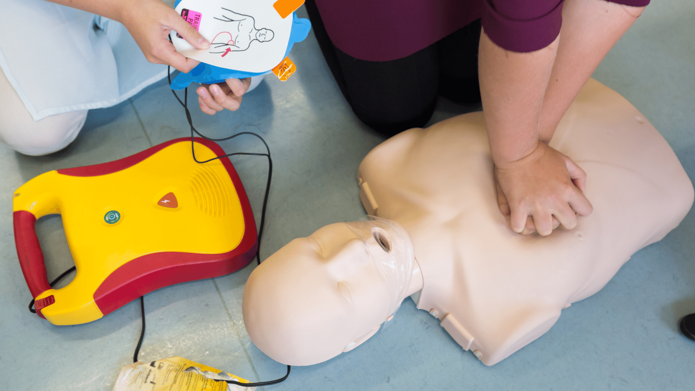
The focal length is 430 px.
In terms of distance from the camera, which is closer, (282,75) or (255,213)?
(282,75)

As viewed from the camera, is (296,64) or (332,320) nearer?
(332,320)

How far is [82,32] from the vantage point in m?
1.05

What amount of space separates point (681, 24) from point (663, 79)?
0.72 ft

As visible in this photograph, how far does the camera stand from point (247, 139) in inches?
45.9

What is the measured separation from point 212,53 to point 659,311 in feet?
3.39

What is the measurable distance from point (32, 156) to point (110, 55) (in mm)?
343

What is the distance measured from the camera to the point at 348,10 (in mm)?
808

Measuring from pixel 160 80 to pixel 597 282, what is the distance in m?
1.22

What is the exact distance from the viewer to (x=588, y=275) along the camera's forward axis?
80cm

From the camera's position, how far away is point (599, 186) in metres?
0.83

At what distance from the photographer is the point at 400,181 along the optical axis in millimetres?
904

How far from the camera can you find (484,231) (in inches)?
31.2

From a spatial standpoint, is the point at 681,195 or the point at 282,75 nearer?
the point at 282,75

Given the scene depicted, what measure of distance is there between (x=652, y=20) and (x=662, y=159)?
2.17 feet

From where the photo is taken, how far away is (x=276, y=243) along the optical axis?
1.04 metres

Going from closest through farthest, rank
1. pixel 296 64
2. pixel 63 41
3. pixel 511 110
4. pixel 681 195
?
pixel 511 110 → pixel 681 195 → pixel 63 41 → pixel 296 64

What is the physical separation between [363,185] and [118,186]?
0.56 m

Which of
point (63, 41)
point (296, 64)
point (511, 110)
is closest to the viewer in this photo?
point (511, 110)

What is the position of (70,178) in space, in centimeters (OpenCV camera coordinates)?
(-63, -4, 99)

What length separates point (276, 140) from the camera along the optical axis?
1.17m

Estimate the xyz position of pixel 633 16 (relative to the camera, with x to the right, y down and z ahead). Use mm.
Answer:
(459, -287, 693)

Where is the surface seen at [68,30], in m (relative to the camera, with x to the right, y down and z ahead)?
(-0.67, -0.39, 1.03)
